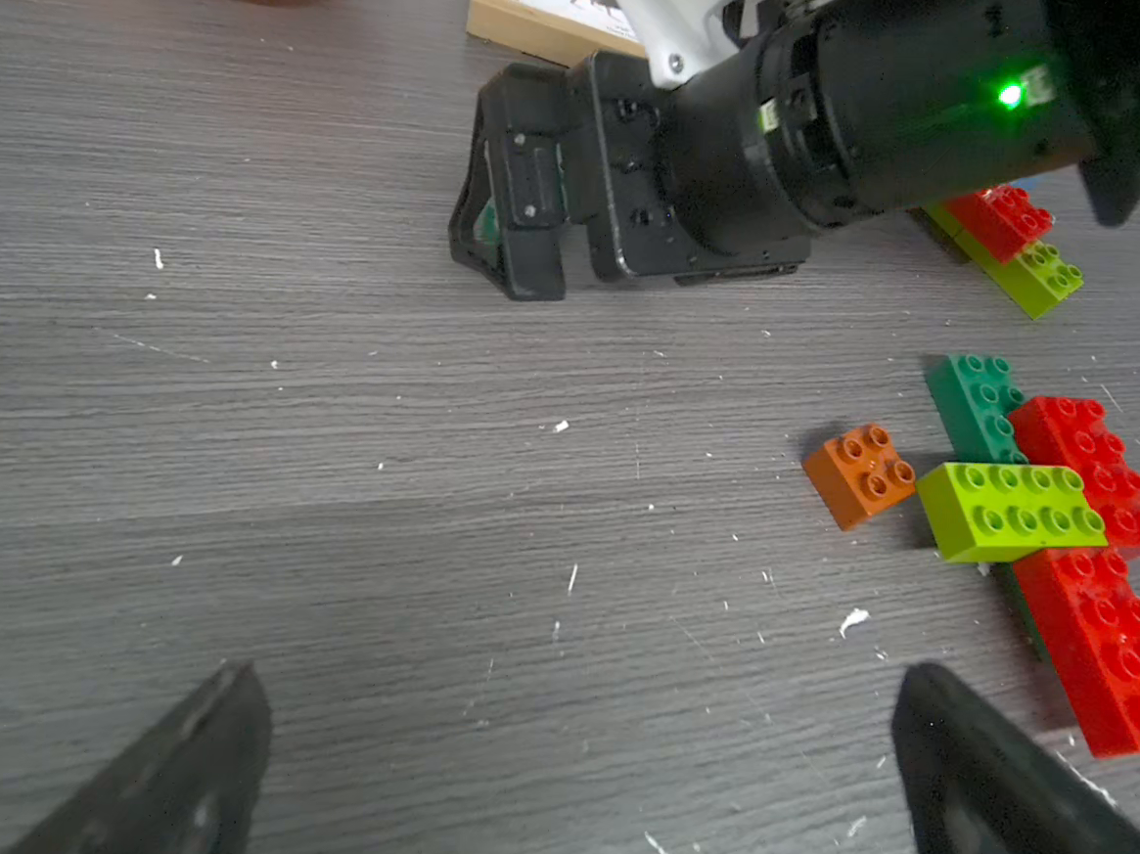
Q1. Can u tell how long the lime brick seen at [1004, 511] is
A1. My estimate is 6.7 cm.

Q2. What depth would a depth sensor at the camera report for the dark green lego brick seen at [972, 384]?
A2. That's 31.8 cm.

